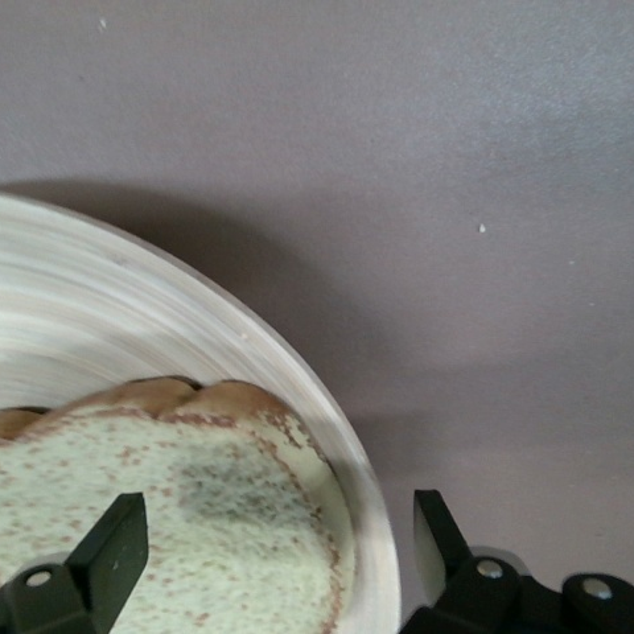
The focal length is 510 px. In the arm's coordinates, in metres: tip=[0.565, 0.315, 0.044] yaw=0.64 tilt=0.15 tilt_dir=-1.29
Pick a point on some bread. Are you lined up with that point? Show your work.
Bread: at (250, 527)
Spot straight below the gripper: (282, 492)
Gap right in the image ≈ -0.012 m
Gap up in the image ≈ -0.016 m
Image right, in the arm's axes = (cos(yaw), sin(yaw)) = (cos(0.64), sin(0.64)) = (0.802, 0.597)
Image up, in the arm's axes = (-sin(yaw), cos(yaw)) = (-0.597, 0.802)
Move = gap right * image right + gap up * image up = -0.012 * (0.802, 0.597) + (-0.016) * (-0.597, 0.802) = (0.000, -0.020) m
Goal = tip + move = (0.565, 0.315) + (0.000, -0.020) = (0.565, 0.295) m
Distance to move = sqrt(0.000^2 + (-0.020)^2) = 0.02000 m
Lined up (within 0.02 m)? 0.02000 >= 0.02, so no
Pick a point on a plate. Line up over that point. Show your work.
Plate: at (24, 303)
Spot straight below the gripper: (282, 492)
Gap right in the image ≈ -0.088 m
Gap up in the image ≈ 0.063 m
Image right, in the arm's axes = (cos(yaw), sin(yaw)) = (cos(0.64), sin(0.64)) = (0.802, 0.597)
Image up, in the arm's axes = (-sin(yaw), cos(yaw)) = (-0.597, 0.802)
Move = gap right * image right + gap up * image up = -0.088 * (0.802, 0.597) + 0.063 * (-0.597, 0.802) = (-0.108, -0.002) m
Goal = tip + move = (0.565, 0.315) + (-0.108, -0.002) = (0.457, 0.313) m
Distance to move = sqrt((-0.108)^2 + (-0.002)^2) = 0.108 m
Lined up before moving (within 0.02 m)? 0.108 >= 0.02, so no
